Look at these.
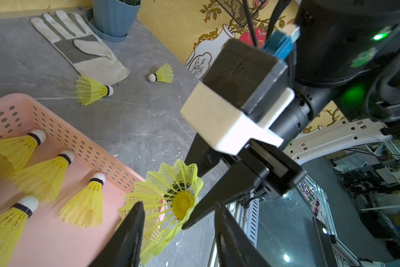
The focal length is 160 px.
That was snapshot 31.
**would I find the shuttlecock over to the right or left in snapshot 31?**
Left.

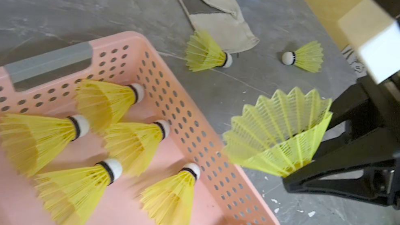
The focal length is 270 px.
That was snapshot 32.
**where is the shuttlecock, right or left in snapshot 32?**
Right.

